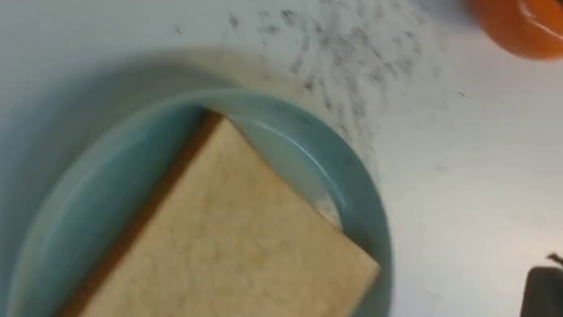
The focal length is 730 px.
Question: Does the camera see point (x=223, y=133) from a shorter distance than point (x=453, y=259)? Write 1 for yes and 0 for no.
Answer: 1

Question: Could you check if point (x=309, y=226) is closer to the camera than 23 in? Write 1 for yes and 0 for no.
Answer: 1

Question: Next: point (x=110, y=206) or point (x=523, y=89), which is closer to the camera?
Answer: point (x=110, y=206)

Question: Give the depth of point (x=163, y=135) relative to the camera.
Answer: ~12.4 in

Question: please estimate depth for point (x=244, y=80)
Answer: ~14.0 in

